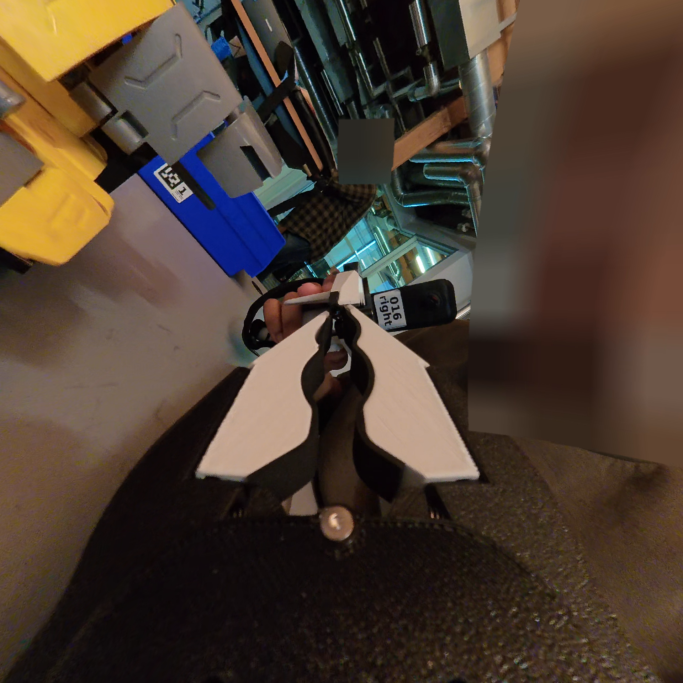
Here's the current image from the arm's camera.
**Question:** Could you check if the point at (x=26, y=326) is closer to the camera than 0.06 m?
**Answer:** no

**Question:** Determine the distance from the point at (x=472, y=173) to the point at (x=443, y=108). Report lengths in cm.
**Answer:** The distance is about 70.5 cm.

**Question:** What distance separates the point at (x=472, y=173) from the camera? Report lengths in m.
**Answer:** Maybe 2.490 m.

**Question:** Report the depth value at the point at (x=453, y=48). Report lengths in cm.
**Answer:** 208.4 cm from the camera.

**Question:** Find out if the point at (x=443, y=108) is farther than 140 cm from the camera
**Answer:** yes

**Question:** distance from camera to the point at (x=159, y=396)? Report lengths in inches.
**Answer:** Estimated at 6.3 in.

